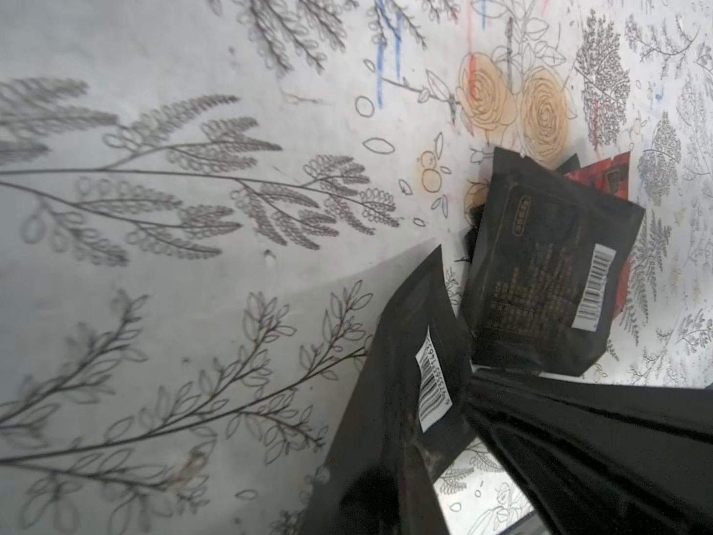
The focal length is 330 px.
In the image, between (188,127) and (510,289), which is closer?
(188,127)

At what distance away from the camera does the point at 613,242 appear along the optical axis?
14.2 centimetres

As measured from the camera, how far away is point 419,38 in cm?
11.0

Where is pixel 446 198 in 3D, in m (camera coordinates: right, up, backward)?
(0.034, 0.024, -0.120)

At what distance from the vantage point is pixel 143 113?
7.6cm

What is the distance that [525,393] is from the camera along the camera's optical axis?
103 mm

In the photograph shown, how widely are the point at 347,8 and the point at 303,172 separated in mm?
47

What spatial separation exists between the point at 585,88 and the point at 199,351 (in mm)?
201

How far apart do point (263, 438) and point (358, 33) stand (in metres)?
0.11

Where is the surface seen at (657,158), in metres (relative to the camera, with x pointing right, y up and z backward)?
(0.204, 0.069, -0.210)

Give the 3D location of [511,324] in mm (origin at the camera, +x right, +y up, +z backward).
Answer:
(63, -22, -128)

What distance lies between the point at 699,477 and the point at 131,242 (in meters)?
0.14

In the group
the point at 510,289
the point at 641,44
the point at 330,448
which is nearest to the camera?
the point at 330,448

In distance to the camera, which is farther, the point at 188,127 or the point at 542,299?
the point at 542,299

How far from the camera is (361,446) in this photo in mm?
89

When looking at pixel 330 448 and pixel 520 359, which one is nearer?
pixel 330 448

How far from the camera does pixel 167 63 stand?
0.08 meters

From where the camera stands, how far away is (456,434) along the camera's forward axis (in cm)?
12.3

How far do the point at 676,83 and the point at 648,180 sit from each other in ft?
0.25

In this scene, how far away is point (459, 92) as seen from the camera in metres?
0.12

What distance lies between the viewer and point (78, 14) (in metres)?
0.07

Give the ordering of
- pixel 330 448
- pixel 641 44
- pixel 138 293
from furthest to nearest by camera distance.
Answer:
pixel 641 44 > pixel 330 448 > pixel 138 293

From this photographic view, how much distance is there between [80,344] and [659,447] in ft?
0.44
